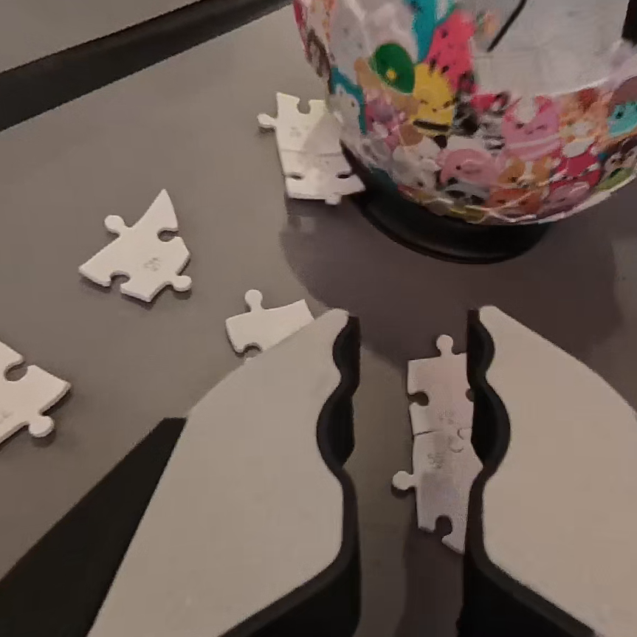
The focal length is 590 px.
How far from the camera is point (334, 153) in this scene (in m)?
0.239

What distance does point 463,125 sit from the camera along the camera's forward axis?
0.501 ft

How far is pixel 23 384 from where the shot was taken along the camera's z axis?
178 mm

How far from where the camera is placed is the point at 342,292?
20.8 cm

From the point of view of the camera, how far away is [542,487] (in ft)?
0.247

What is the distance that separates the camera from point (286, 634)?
0.066 metres

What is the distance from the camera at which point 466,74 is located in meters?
0.144
